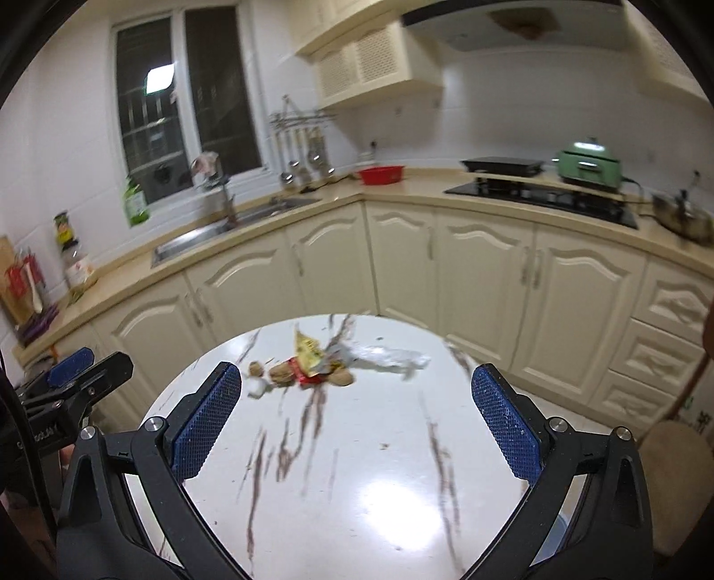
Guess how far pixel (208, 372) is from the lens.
44 centimetres
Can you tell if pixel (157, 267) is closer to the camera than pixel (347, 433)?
No
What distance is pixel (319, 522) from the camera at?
21 centimetres
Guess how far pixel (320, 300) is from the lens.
130 centimetres
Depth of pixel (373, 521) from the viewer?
20 centimetres
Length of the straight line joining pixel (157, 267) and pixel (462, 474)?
104 centimetres
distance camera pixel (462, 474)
23 centimetres
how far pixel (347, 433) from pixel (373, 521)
12 centimetres
